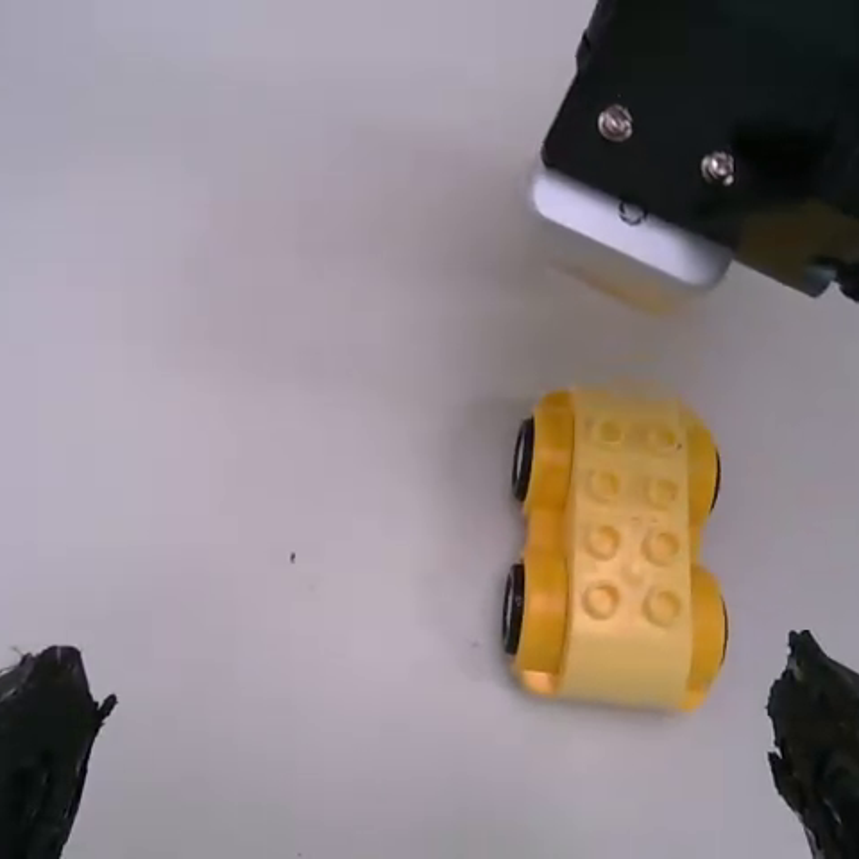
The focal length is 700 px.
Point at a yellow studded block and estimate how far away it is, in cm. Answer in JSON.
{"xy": [614, 616], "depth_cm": 18.6}
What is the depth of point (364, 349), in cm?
26.0
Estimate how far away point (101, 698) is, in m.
0.211
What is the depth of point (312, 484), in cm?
23.9
